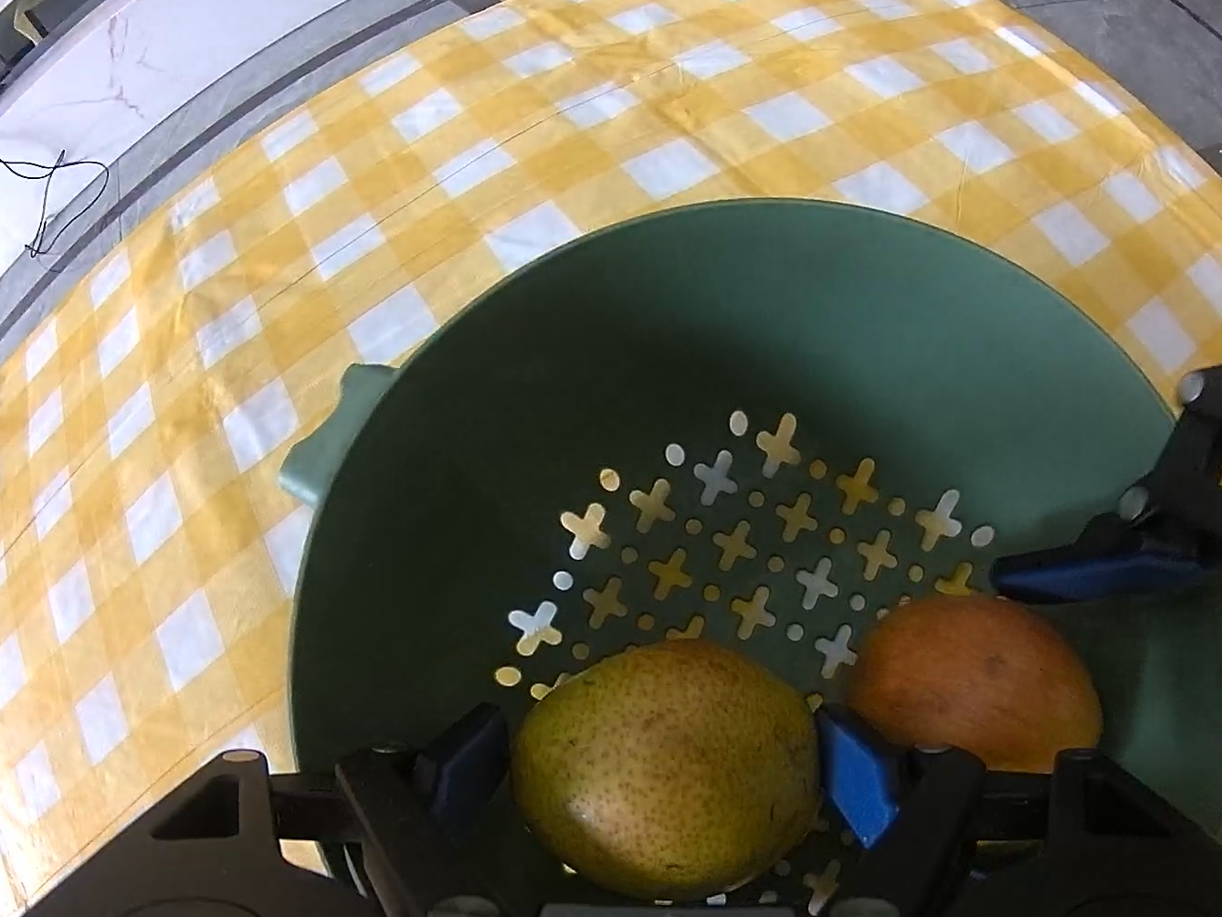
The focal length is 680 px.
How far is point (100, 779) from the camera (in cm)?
19.1
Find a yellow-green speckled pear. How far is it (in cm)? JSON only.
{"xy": [664, 767], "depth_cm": 12.2}
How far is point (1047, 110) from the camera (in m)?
0.247
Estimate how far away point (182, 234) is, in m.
0.256
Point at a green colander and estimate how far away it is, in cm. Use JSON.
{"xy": [847, 310], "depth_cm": 15.9}
